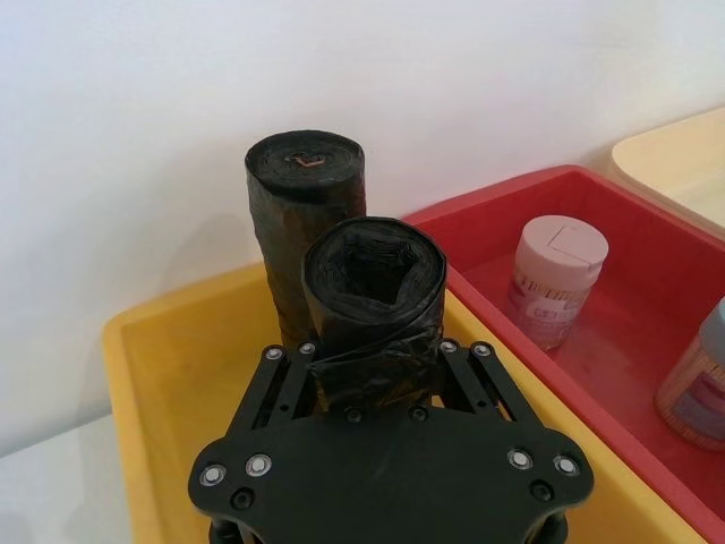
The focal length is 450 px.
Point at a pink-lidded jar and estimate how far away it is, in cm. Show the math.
Position in the image: (562, 252)
Opposite edges: (516, 267), (588, 294)
Size in pixels = √((588 − 516)² + (294 − 267)²) = 77 px
Actual size ≈ 4.5 cm
Distance from the camera = focal length × actual size ÷ size in pixels = 450 × 4.5 ÷ 77 = 26.3 cm
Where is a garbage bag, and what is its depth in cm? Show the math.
Position in the image: (374, 274)
Opposite edges: (311, 314), (441, 311)
Size in pixels = √((441 − 311)² + (314 − 311)²) = 130 px
Actual size ≈ 4.0 cm
Distance from the camera = focal length × actual size ÷ size in pixels = 450 × 4.0 ÷ 130 = 13.8 cm
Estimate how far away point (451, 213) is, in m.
0.313
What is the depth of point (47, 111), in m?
0.183
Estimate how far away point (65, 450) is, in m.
0.261
